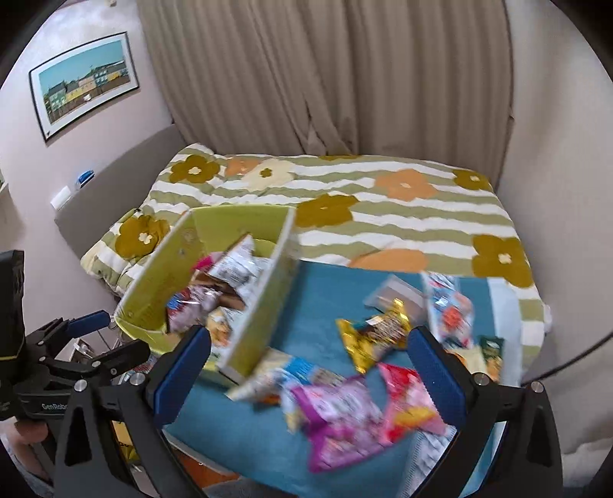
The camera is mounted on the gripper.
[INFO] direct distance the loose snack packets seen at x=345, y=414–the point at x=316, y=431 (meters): 0.039
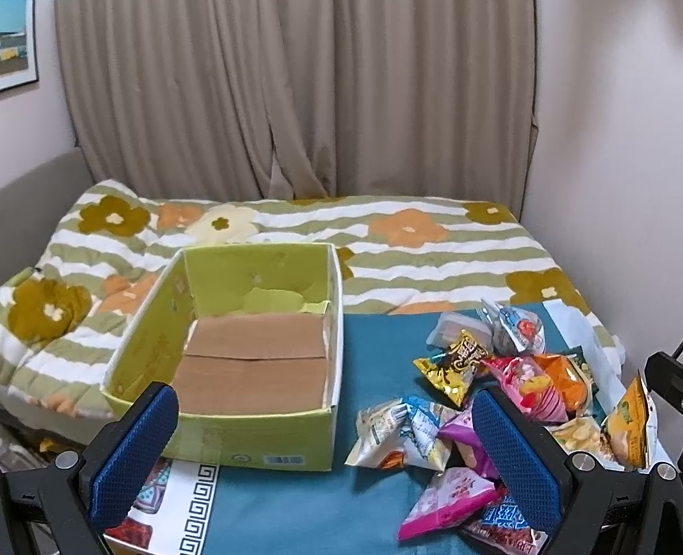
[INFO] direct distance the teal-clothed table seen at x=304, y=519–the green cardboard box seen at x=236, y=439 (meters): 0.116
